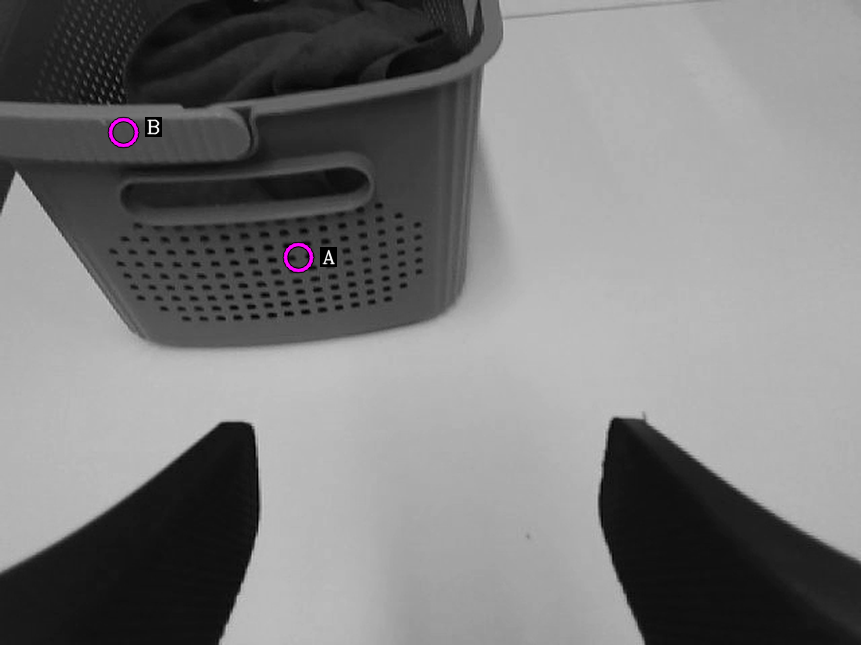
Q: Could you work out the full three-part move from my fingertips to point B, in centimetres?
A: left by 12.6 centimeters, up by 3.6 centimeters, forward by 19.0 centimeters
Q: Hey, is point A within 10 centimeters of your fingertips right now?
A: no
